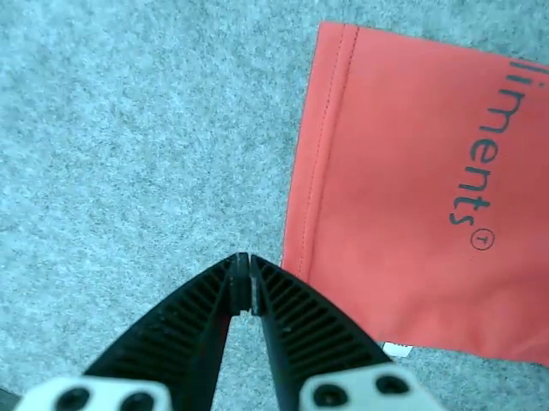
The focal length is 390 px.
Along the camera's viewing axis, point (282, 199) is 204 mm out.
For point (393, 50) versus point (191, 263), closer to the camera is point (393, 50).
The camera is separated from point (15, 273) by 224 mm.
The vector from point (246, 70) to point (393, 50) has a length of 68 mm.
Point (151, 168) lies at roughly 202 mm from the camera.
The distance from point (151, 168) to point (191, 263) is 57 mm.
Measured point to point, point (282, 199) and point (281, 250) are 29 mm apart.
